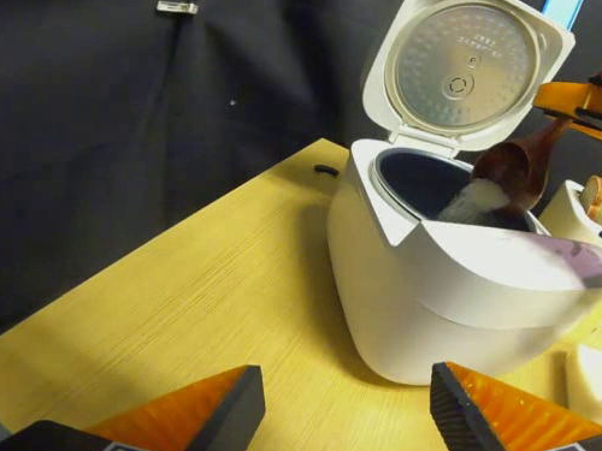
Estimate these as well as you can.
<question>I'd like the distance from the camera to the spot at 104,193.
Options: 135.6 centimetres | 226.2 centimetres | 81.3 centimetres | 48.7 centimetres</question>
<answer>81.3 centimetres</answer>
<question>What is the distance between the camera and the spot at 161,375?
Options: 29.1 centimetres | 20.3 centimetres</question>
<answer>29.1 centimetres</answer>
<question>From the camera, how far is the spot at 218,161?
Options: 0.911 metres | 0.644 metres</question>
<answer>0.911 metres</answer>
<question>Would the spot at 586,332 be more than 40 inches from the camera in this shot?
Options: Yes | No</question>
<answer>No</answer>
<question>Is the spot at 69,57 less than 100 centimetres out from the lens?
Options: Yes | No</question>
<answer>Yes</answer>
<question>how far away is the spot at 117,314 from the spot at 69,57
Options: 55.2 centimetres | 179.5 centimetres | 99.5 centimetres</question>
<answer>55.2 centimetres</answer>
